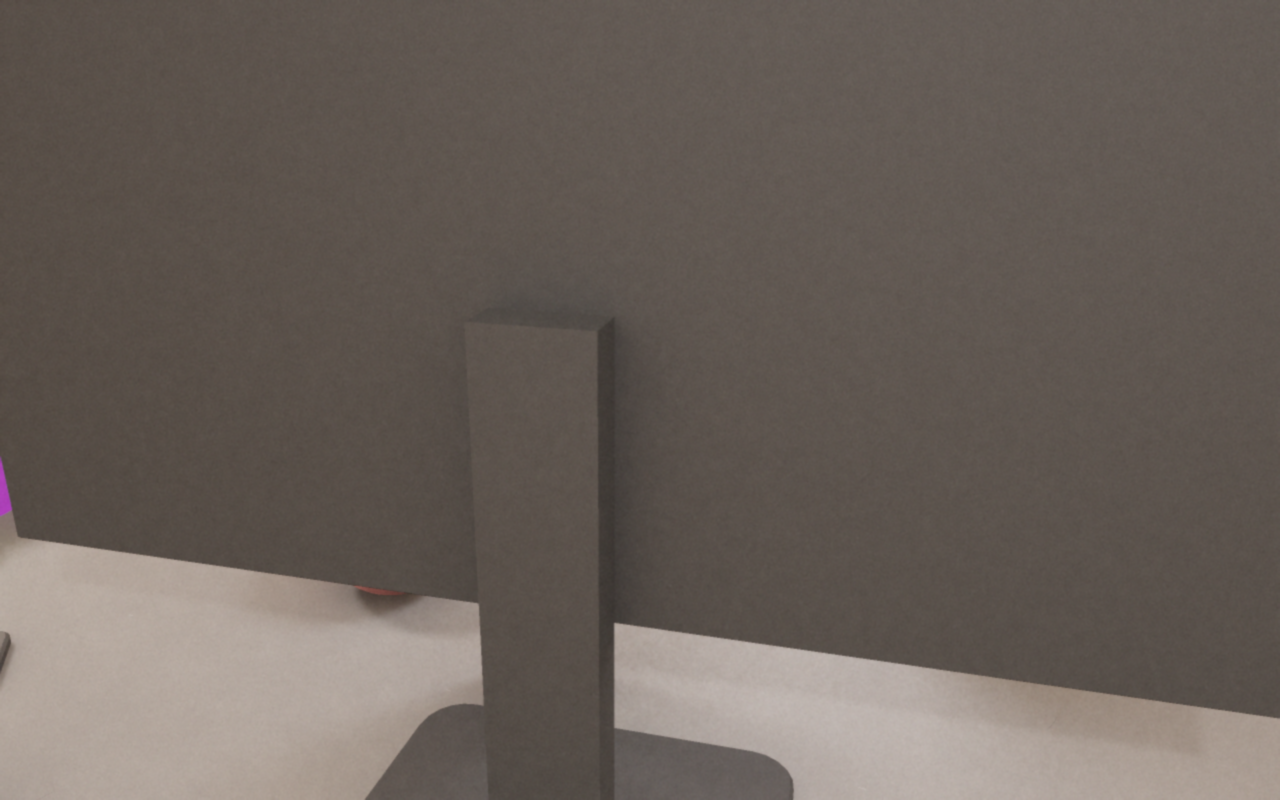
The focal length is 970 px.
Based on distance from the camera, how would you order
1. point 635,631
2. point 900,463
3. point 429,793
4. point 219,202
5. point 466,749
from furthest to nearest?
point 635,631, point 466,749, point 429,793, point 219,202, point 900,463

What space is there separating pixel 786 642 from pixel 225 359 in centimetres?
28.7

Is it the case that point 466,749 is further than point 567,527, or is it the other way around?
point 466,749

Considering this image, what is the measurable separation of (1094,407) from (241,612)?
593mm

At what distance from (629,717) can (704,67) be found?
15.61 inches

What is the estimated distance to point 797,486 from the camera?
40.0 centimetres

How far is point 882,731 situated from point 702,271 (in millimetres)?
343

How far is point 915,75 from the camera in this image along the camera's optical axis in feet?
1.12

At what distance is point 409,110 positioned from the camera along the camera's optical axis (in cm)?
39.1

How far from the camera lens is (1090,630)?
1.275 feet

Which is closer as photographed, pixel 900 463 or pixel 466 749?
pixel 900 463

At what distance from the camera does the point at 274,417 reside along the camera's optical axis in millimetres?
454

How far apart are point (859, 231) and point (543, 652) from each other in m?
0.22

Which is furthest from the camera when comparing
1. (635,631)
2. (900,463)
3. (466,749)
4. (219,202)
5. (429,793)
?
(635,631)

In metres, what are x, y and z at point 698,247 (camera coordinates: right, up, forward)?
(0.023, 0.060, 0.379)

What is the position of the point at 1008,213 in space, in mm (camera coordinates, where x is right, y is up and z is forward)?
(132, 67, 348)

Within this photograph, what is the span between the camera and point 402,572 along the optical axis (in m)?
0.46

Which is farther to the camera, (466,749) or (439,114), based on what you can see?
(466,749)

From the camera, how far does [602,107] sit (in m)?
0.37

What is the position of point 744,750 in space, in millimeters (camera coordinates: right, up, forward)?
(59, -199, 550)

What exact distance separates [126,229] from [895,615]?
0.38m

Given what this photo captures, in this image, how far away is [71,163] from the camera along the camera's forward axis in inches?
17.23

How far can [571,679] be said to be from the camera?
426 millimetres
